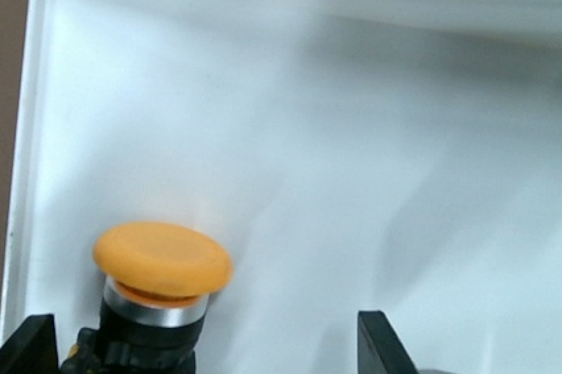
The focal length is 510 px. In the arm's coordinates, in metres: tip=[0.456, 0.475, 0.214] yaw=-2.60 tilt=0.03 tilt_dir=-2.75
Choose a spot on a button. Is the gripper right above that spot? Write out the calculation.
Button: at (155, 323)
Spot straight below the gripper: (206, 320)
Gap right in the image ≈ -0.014 m
Gap up in the image ≈ 0.007 m
Image right, in the arm's axes = (cos(yaw), sin(yaw)) = (cos(-2.60), sin(-2.60)) = (-0.857, -0.516)
Image up, in the arm's axes = (-sin(yaw), cos(yaw)) = (0.516, -0.857)
Move = gap right * image right + gap up * image up = -0.014 * (-0.857, -0.516) + 0.007 * (0.516, -0.857) = (0.016, 0.001) m
Target = tip + move = (0.456, 0.475) + (0.016, 0.001) = (0.472, 0.476) m
Length of the move = sqrt(0.016^2 + 0.001^2) = 0.016 m
Lined up (within 0.02 m)? 0.016 < 0.02, so yes
